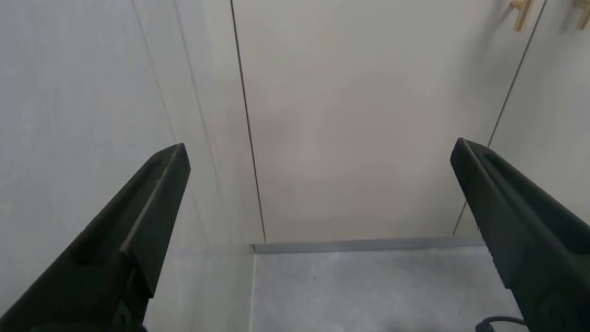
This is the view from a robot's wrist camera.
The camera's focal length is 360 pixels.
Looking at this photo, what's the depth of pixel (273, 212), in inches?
about 26.2 in
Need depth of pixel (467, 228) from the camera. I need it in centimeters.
about 73.1 cm
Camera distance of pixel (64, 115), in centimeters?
about 15.7 cm
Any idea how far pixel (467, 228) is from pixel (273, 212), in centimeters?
about 40.4 cm
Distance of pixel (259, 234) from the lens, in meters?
about 0.706 m
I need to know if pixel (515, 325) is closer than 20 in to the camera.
no
